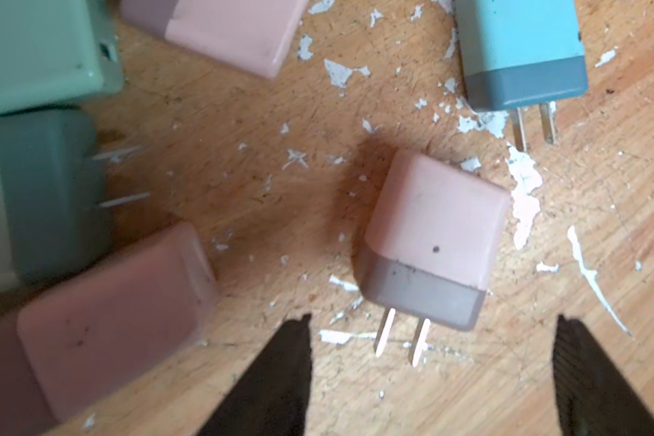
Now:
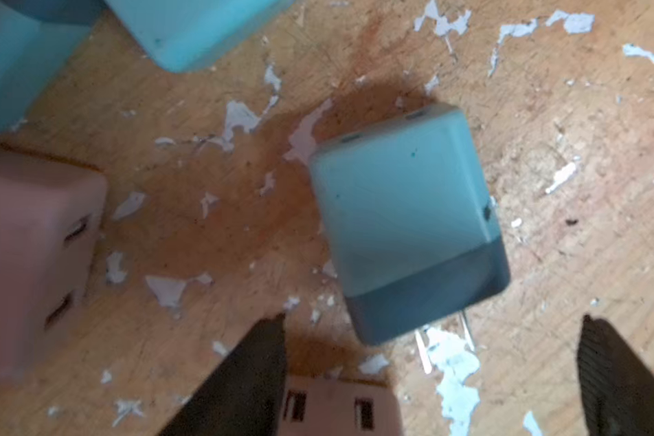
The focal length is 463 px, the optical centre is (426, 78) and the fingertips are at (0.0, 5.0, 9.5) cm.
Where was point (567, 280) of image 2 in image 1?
[604, 133]
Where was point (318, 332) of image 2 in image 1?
[436, 131]
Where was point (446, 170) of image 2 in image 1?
[559, 1]
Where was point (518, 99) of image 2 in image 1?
out of view
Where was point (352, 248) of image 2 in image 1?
[498, 37]
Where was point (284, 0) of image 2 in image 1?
out of view
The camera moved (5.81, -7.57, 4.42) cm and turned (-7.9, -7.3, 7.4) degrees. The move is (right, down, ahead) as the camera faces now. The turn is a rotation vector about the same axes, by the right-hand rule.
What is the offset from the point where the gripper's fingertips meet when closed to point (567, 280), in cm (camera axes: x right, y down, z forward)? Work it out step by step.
Same point in image 1: (604, 133)
Lens distortion: small
Corrected for the turn = (604, 133) rotated by (7.9, 7.3, -7.4) degrees = (677, 42)
Shift in y = 42 − 280 = -238 px
Pixels from centre = 42 − 78 = -36 px
Depth = (focal length × move down − pixels from centre × move ahead) / shift = (463 × (-7.57) − (-36) × 4.42) / (-238) = (-3504.91 − (-159.12)) / (-238) = -3345.79 / (-238) = 14.1 cm
Right of the camera ≈ 4.3 cm
Down from the camera ≈ 5.7 cm
From the fingertips = (right, down, depth) − fingertips = (4.3, 5.7, 14.1) − (0.0, 5.0, 9.5) = (4.3, 0.7, 4.6) cm
If I closed now, would that point be between the fingertips? no
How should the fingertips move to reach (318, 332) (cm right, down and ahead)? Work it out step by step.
Same point in image 1: (436, 131)
Lens distortion: small
Corrected for the turn = (436, 131) rotated by (7.9, 7.3, -7.4) degrees = (498, 62)
Shift in y = 62 − 332 = -270 px
Pixels from centre = 62 − 78 = -16 px
Depth = (focal length × move down − pixels from centre × move ahead) / shift = (463 × (-7.57) − (-16) × 4.42) / (-270) = (-3504.91 − (-70.72)) / (-270) = -3434.19 / (-270) = 12.7 cm
Right of the camera ≈ -3.0 cm
Down from the camera ≈ 6.5 cm
From the fingertips = (right, down, depth) − fingertips = (-3.0, 6.5, 12.7) − (0.0, 5.0, 9.5) = (-3.0, 1.5, 3.2) cm
If I closed now, would that point be between the fingertips? no
